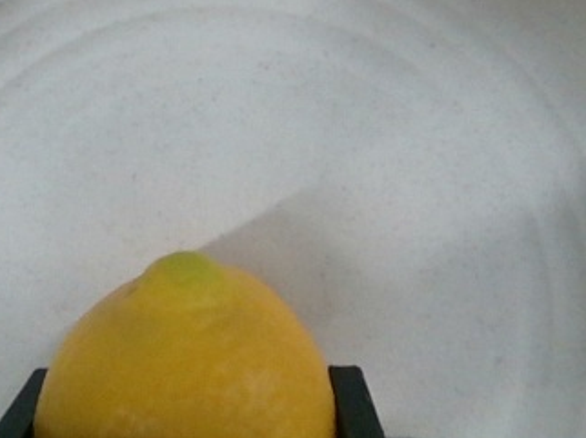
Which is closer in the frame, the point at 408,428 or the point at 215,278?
the point at 215,278

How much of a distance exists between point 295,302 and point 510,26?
3.18 inches

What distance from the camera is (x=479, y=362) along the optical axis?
179 mm

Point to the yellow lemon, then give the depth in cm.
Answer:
(182, 420), 11.8 cm

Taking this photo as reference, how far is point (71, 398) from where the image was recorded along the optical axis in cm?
12.4

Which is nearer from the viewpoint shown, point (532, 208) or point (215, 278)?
point (215, 278)

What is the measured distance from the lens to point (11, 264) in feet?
0.55

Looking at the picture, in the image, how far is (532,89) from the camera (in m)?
0.16

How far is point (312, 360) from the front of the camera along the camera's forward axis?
136 mm

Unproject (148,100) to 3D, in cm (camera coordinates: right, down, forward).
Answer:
(-3.4, -2.8, 16.2)

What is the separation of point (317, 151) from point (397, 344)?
52 mm

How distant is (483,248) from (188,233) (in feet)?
0.23

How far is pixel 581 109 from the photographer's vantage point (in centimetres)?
15.6

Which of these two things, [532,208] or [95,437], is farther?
[532,208]

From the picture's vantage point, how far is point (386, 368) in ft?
0.59

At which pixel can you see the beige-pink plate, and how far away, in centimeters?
(204,66), 16.0 centimeters

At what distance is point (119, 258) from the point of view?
17.0 cm

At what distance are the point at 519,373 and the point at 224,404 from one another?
0.291 feet

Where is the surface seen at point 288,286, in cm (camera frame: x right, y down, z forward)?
(-0.1, 1.6, 17.5)
